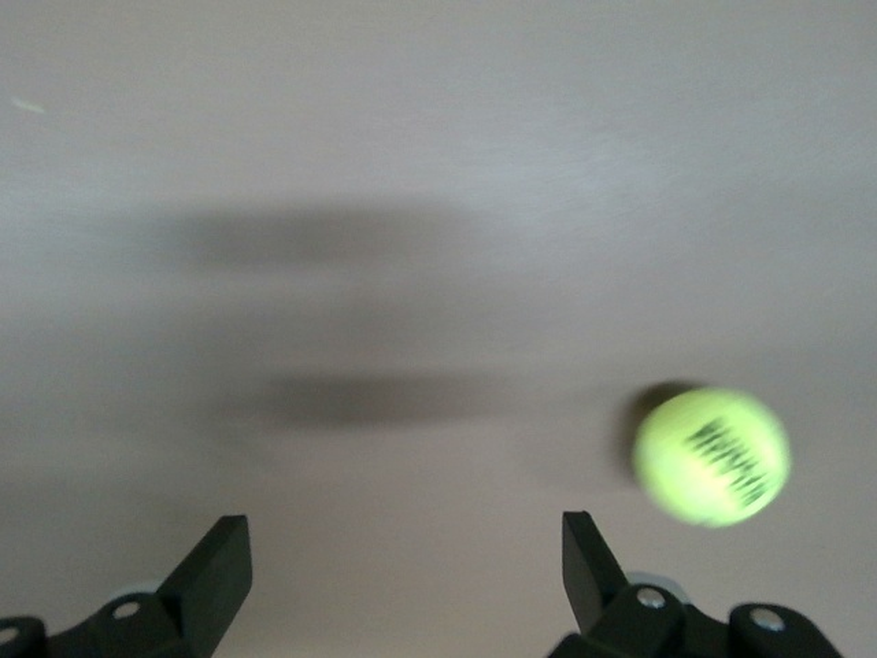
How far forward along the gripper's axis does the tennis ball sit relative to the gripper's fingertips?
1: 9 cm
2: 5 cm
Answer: 1
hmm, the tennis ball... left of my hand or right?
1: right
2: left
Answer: 1
